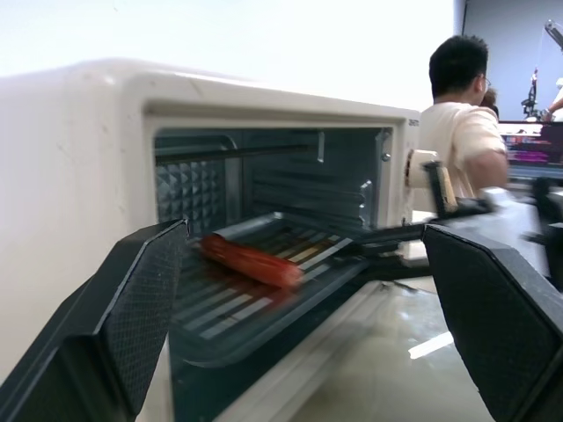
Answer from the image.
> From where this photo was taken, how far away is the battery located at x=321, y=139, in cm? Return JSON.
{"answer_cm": null}
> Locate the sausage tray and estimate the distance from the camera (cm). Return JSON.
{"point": [264, 290], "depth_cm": 27.3}
